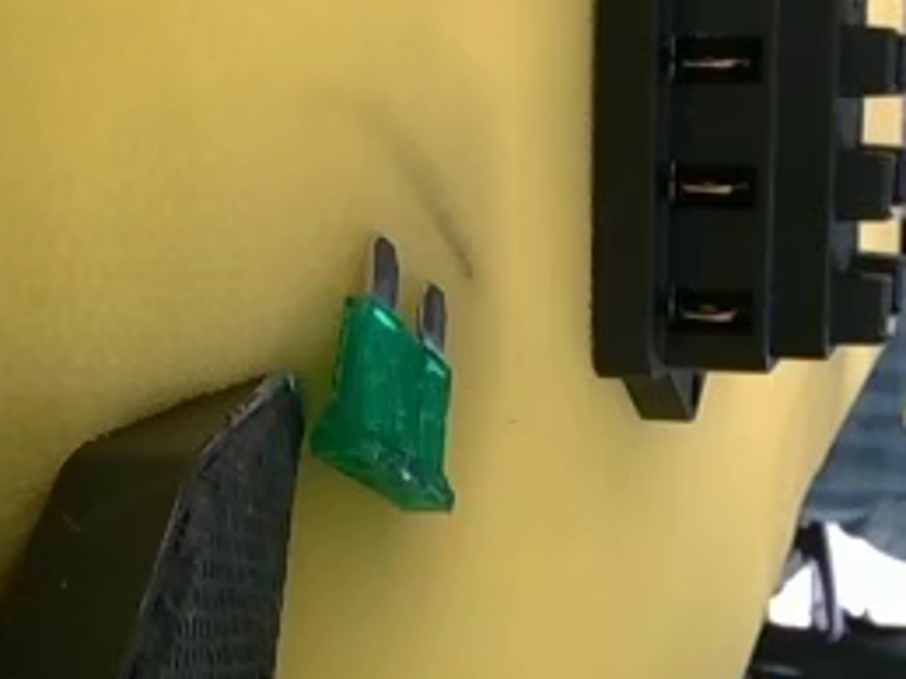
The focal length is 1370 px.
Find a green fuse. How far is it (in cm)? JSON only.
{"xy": [393, 407], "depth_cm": 11.0}
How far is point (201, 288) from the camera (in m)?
0.092
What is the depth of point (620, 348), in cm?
17.0
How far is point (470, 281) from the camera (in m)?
0.134
